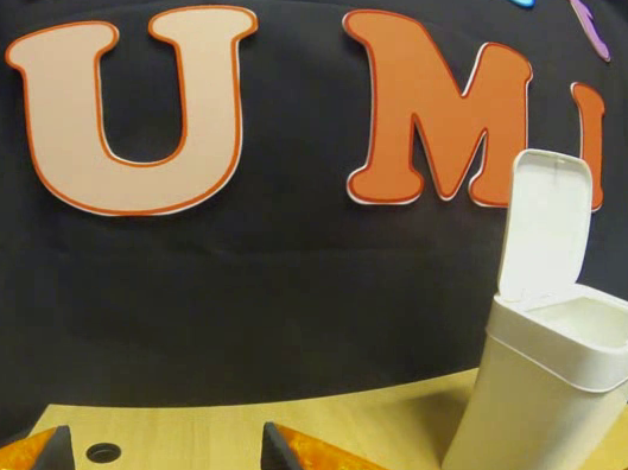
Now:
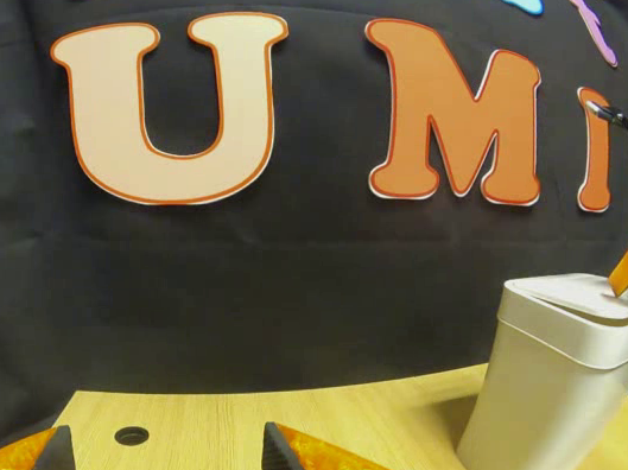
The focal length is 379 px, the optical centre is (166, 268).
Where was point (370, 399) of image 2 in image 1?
[352, 410]
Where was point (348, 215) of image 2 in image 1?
[325, 223]
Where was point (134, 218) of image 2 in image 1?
[97, 230]
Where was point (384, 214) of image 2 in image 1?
[363, 221]
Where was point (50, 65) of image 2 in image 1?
[6, 70]
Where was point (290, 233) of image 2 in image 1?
[262, 243]
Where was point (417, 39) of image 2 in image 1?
[399, 32]
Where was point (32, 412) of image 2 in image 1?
[4, 427]
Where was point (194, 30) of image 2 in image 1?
[155, 26]
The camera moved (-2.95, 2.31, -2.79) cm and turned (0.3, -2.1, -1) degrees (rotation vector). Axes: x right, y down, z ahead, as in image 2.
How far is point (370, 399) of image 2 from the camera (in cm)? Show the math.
Match in image 1: (352, 410)
Lens distortion: too large to triangulate
Depth ≈ 59.3 cm
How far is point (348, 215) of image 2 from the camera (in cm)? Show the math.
Match in image 1: (325, 223)
Lens distortion: too large to triangulate
Depth ≈ 48.8 cm
